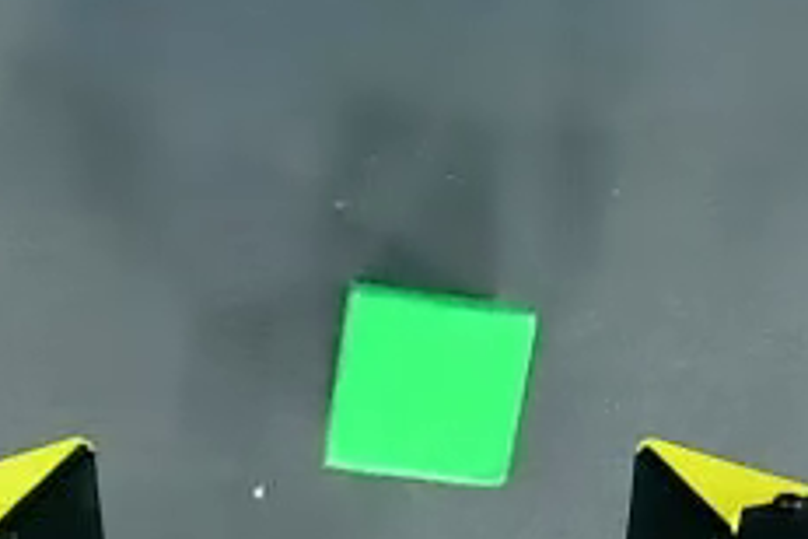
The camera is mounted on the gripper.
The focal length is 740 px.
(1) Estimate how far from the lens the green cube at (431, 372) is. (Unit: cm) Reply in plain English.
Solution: The range from the camera to the green cube at (431, 372) is 11.0 cm.
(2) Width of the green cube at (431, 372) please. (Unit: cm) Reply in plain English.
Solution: Measured across, the green cube at (431, 372) comes to 2.8 cm.
